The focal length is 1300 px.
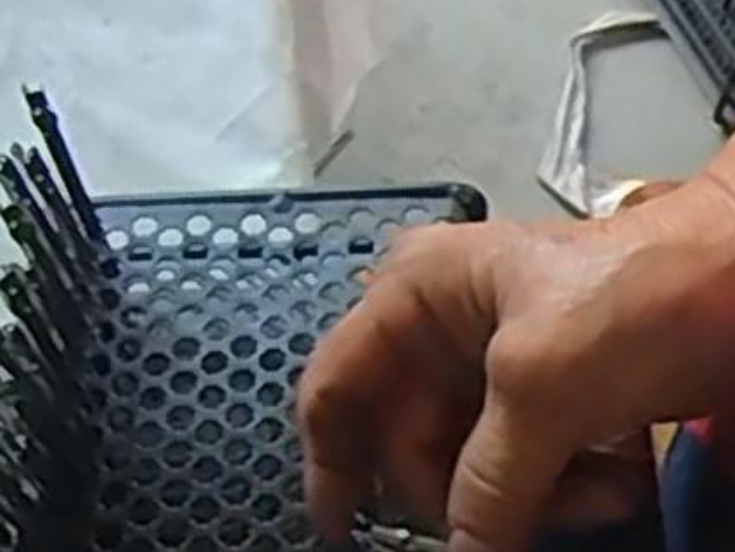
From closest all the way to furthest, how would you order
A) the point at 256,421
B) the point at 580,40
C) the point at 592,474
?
the point at 592,474, the point at 256,421, the point at 580,40

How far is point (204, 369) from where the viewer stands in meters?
0.39

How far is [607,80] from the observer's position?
120.5 cm

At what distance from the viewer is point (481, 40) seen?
1.23 meters

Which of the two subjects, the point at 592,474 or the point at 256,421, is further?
the point at 256,421

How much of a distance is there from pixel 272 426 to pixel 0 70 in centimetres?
25.1

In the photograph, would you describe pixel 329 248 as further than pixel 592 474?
Yes

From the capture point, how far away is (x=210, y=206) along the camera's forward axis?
0.42 meters

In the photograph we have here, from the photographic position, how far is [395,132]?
3.857ft

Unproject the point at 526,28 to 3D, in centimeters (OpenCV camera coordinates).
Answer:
(15.2, -23.6, 124.1)

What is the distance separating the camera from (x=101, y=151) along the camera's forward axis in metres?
0.52

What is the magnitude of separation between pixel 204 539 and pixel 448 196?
136mm

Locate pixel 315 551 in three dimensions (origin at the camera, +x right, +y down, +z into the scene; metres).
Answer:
(-0.014, 0.075, 0.353)

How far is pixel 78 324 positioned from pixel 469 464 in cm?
14.9

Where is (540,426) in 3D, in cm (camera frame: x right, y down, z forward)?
(3.9, 3.4, 29.5)

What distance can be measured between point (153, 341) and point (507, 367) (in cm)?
13.8

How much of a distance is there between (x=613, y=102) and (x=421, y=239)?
2.990 feet

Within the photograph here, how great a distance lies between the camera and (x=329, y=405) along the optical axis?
12.84 inches

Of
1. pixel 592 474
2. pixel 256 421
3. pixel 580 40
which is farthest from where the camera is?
pixel 580 40

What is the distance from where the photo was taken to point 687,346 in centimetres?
29.3

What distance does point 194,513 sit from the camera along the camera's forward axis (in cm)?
36.1

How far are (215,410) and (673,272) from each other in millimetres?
148

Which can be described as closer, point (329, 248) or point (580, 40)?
point (329, 248)
